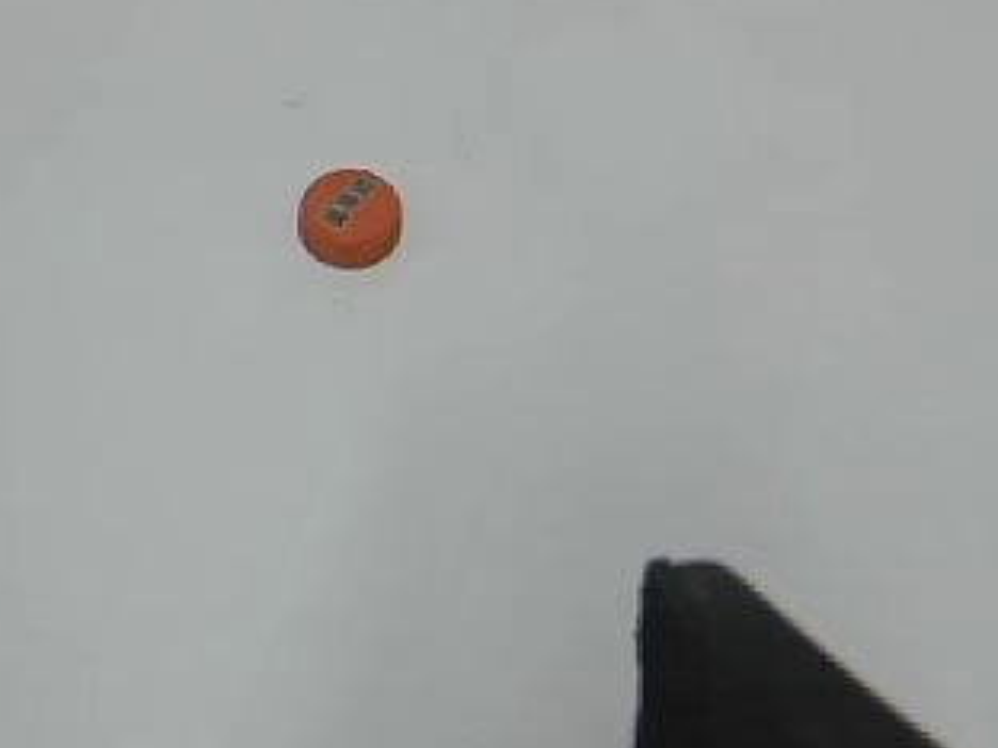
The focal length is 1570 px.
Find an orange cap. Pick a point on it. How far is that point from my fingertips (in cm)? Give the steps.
Where the fingertips would meet: pixel (299, 686), depth ≈ 12.1 cm
Orange cap: pixel (353, 215), depth ≈ 42.1 cm
Forward = object depth − fingertip depth = 42.1 − 12.1 = 30.0 cm
Right of the fingertips ≈ 1.2 cm
Down from the fingertips ≈ -6.4 cm
Straight-line distance = √(forward² + right² + down²) = √(30.0² + 1.2² + (-6.4)²) = 30.7 cm
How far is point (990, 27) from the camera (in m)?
0.48
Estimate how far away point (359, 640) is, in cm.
36.0
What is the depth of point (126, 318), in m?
0.41
